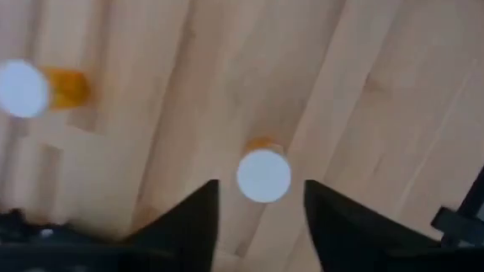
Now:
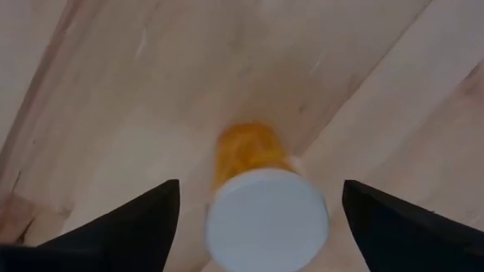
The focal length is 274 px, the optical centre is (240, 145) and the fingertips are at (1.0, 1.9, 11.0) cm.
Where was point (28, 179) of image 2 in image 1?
[154, 195]
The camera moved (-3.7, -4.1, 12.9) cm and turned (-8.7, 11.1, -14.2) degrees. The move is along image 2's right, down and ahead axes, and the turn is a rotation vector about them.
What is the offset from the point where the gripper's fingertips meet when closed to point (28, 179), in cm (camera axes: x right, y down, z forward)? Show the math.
In image 1: (154, 195)
Lens distortion: small
Corrected for the turn = (154, 195) rotated by (8.7, -11.1, 14.2) degrees = (87, 125)
Parallax in x = 87 − 28 = 59 px
Pixels from centre = 87 − 240 = -153 px
Depth = (focal length × move right − pixels from centre × move ahead) ÷ parallax = (274 × (-3.7) − (-153) × 12.9) ÷ 59 = (-1013.8 − (-1973.7)) ÷ 59 = 959.9 ÷ 59 = 16.3 cm
Right of the camera ≈ -12.9 cm
Down from the camera ≈ 2.1 cm
Offset = (right, down, depth) − fingertips = (-12.9, 2.1, 16.3) − (1.0, 1.9, 11.0) = (-13.9, 0.2, 5.3) cm
Would closing now pinch that exact spot? no
